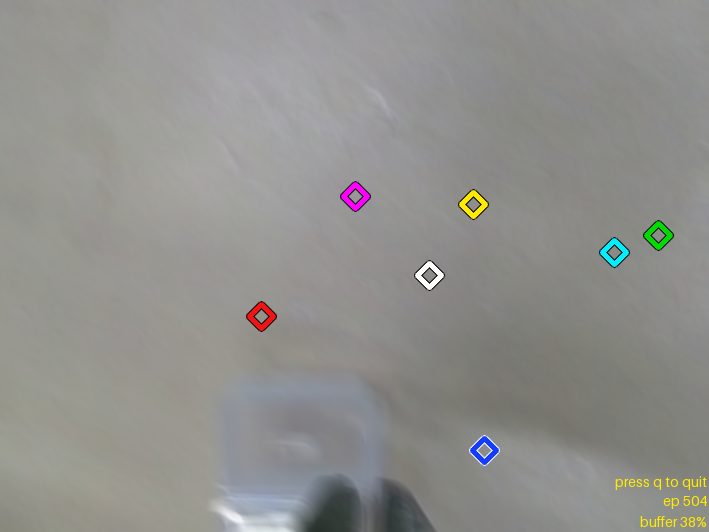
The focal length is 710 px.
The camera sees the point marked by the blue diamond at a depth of 188mm.
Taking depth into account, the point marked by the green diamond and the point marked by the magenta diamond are 76mm apart.
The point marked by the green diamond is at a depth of 166mm.
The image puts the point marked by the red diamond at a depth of 205mm.
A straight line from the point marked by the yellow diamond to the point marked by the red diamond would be 68mm long.
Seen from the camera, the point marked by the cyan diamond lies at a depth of 170mm.
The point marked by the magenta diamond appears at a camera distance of 190mm.
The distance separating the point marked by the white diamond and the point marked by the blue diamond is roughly 50mm.
